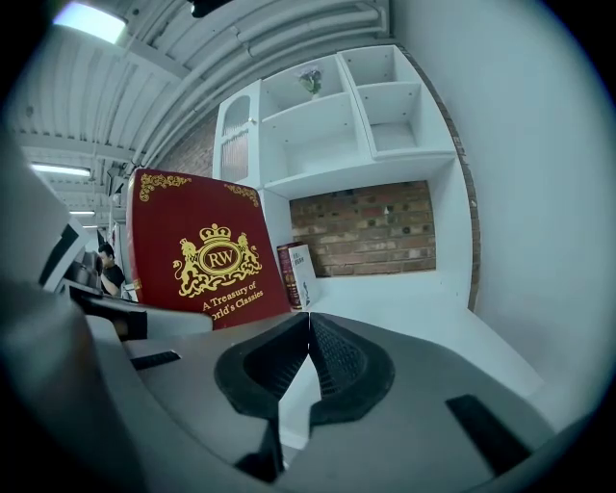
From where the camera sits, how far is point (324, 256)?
79.8cm

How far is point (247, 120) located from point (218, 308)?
796 mm

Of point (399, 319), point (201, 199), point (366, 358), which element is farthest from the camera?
point (399, 319)

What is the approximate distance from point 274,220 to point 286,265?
193 mm

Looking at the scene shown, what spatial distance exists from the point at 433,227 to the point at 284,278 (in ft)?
2.516

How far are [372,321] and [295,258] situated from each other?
0.366 meters

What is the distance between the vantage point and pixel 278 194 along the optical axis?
63.2cm

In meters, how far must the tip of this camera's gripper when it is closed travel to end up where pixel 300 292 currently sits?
0.487

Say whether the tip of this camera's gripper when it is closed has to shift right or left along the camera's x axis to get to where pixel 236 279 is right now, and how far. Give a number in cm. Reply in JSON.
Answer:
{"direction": "left", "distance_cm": 8.2}

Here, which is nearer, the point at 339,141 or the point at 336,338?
the point at 336,338

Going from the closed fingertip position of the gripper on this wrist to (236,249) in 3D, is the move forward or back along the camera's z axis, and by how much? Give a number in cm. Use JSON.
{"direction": "forward", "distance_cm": 6.8}

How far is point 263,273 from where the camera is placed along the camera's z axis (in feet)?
0.668

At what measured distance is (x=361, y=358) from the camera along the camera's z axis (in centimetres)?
5.4

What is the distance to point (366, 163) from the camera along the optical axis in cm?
40.8

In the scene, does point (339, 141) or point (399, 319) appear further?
point (339, 141)

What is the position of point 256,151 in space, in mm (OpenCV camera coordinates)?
(-212, -379, 521)

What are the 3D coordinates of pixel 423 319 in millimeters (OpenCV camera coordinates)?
(362, 235, 355)

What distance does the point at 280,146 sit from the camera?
26.17 inches

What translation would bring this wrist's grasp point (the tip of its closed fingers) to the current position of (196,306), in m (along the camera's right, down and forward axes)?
(-0.106, 0.010, 0.013)

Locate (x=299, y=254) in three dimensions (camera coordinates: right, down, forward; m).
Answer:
(-0.038, 0.047, 0.640)

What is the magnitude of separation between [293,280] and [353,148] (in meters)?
0.682

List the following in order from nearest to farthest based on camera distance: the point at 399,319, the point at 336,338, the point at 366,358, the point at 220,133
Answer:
the point at 366,358, the point at 336,338, the point at 399,319, the point at 220,133

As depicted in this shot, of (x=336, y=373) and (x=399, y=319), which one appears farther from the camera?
(x=399, y=319)

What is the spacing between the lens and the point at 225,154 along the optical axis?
60.1 cm

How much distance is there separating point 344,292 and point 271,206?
53.7 cm

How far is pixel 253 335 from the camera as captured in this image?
70mm

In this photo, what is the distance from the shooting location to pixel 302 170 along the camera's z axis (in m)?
0.716
